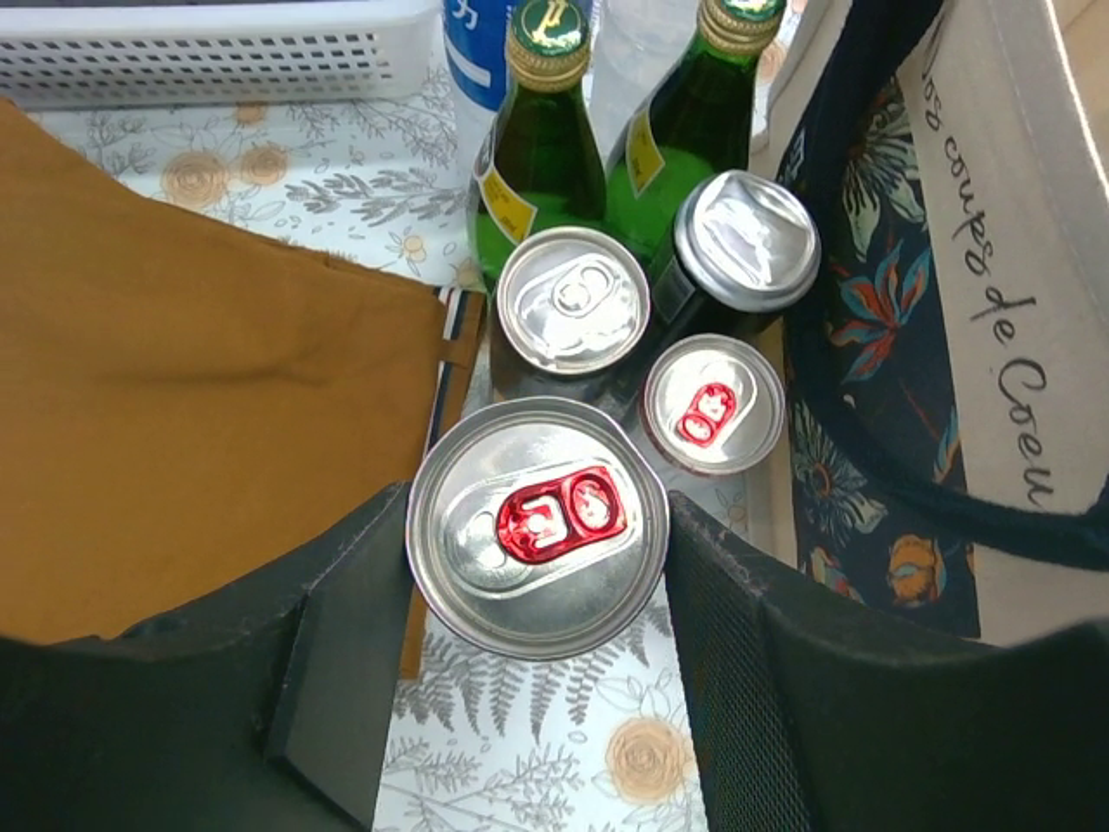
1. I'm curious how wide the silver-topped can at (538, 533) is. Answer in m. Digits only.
0.050
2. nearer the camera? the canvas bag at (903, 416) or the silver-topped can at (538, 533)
silver-topped can
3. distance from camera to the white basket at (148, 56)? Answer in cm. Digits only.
34.0
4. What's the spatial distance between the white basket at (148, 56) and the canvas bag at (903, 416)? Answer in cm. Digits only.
38.9
